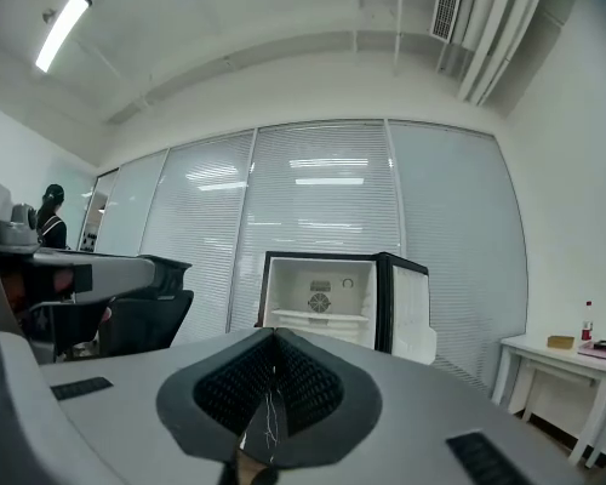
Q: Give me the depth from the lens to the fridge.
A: Around 84.4 centimetres
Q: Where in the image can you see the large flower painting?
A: There isn't a large flower painting in this view.
